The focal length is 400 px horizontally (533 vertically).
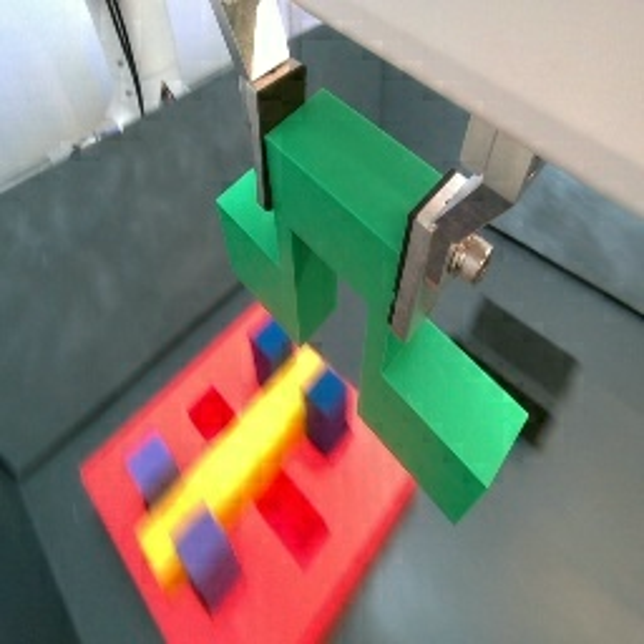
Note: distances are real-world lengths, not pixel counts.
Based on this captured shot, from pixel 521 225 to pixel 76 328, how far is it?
0.614 m

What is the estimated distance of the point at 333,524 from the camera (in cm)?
33.4

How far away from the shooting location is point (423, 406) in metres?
0.165

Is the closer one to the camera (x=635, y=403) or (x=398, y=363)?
(x=398, y=363)

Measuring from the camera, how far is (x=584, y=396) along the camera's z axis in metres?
0.454

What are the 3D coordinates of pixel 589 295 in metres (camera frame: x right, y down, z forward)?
(0.379, -0.030, 0.537)

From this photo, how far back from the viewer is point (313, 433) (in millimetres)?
365

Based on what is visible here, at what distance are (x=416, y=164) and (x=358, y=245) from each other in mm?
31

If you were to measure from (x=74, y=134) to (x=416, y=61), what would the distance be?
3.053ft

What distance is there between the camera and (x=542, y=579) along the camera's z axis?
35.5 cm

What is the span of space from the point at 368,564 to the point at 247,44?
330 mm

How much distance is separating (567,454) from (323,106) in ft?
1.344

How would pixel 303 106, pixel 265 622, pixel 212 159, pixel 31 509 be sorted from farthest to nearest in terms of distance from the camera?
pixel 212 159 → pixel 31 509 → pixel 265 622 → pixel 303 106

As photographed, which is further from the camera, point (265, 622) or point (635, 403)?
point (635, 403)

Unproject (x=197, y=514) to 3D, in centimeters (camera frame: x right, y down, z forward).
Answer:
(-8.5, 10.4, 28.6)

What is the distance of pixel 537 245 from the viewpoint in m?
0.578

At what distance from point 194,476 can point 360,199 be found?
26.1 cm

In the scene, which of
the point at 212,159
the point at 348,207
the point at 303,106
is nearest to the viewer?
the point at 348,207

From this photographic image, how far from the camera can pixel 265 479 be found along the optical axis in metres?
0.358

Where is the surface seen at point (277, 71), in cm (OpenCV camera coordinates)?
(-1.4, -7.0, 14.5)

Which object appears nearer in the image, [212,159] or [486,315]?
[486,315]

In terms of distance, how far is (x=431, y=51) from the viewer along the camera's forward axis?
2.66 inches

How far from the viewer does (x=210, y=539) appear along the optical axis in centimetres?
27.6
